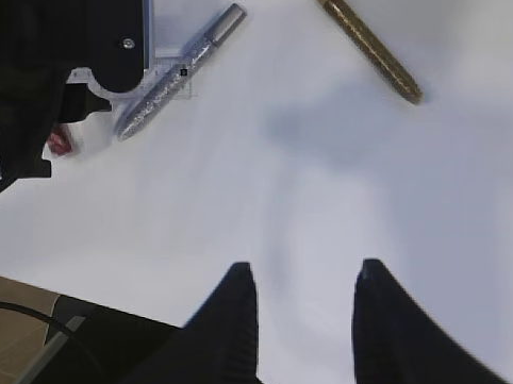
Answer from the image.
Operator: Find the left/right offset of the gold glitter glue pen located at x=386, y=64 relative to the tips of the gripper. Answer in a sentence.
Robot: To be in line with the gold glitter glue pen located at x=386, y=64, the fingertips should slide 64 millimetres right.
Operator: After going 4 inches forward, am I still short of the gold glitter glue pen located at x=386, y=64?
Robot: Yep.
